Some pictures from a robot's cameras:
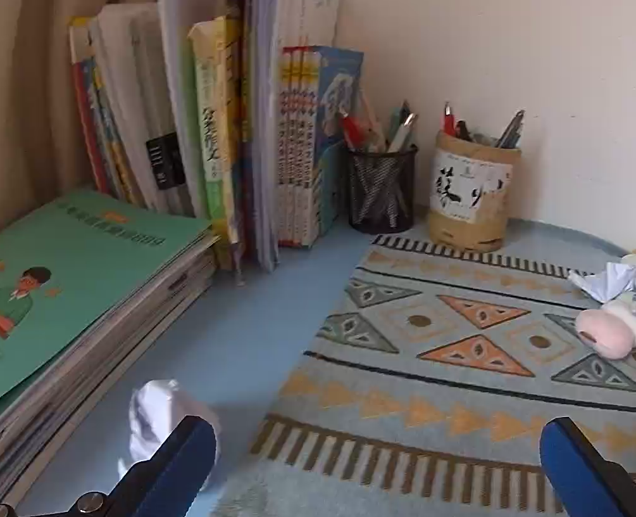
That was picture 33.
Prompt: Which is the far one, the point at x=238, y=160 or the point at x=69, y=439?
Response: point at x=238, y=160

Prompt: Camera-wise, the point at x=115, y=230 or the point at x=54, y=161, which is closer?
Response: point at x=115, y=230

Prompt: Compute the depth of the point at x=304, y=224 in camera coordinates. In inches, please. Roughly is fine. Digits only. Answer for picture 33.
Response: 16

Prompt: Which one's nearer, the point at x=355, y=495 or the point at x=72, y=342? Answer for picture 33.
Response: point at x=355, y=495

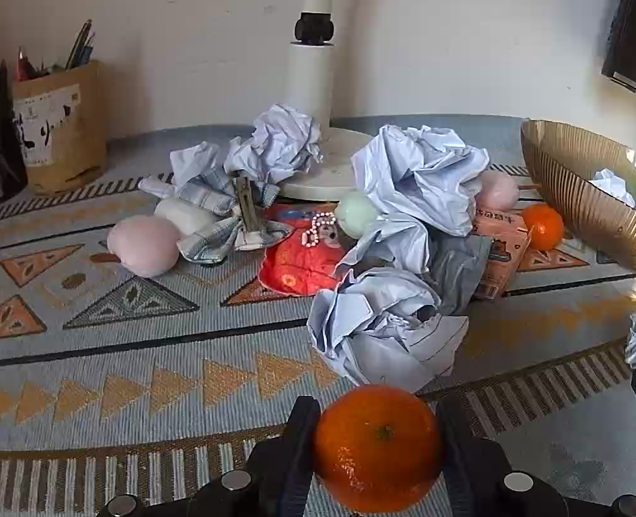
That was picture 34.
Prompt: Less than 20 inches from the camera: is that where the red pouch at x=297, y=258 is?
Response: Yep

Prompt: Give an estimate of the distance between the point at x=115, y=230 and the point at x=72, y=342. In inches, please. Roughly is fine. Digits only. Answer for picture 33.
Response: 6

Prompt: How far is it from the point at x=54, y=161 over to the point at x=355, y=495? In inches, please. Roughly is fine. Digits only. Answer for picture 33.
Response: 18

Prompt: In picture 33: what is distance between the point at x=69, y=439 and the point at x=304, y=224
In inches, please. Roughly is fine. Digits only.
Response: 11

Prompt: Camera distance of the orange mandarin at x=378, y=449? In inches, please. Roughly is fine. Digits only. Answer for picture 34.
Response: 3

